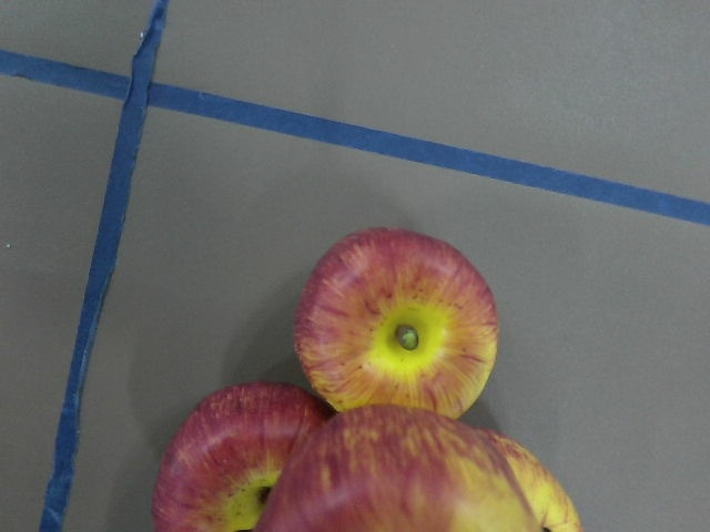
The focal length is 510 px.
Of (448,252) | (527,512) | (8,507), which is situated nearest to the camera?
(527,512)

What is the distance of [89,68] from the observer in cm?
20.8

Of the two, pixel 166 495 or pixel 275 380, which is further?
pixel 275 380

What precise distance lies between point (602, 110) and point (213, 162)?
0.17 meters

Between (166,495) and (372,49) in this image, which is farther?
(372,49)

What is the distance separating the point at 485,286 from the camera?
167 millimetres

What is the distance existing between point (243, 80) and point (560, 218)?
14.4 centimetres

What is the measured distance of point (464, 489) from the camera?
11.6 centimetres

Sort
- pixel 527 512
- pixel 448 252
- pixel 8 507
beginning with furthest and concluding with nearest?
pixel 8 507 > pixel 448 252 > pixel 527 512

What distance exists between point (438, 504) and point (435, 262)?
7.1 centimetres

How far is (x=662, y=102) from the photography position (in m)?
0.22

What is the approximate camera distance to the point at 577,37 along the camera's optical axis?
0.22m

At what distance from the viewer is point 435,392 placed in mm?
161

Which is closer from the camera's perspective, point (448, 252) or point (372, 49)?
point (448, 252)

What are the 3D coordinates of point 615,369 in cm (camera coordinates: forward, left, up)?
(22.1, -11.2, -4.4)

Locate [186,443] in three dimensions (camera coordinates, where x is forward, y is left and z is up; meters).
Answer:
(0.169, 0.055, -0.058)

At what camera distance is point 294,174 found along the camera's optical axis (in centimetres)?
21.1

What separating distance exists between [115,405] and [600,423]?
0.665 ft

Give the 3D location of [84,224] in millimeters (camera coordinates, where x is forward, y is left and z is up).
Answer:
(210, 110, 18)

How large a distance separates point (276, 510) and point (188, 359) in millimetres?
101

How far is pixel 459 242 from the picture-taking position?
0.22 m

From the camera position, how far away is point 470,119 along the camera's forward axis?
215 millimetres

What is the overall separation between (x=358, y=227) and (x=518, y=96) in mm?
87
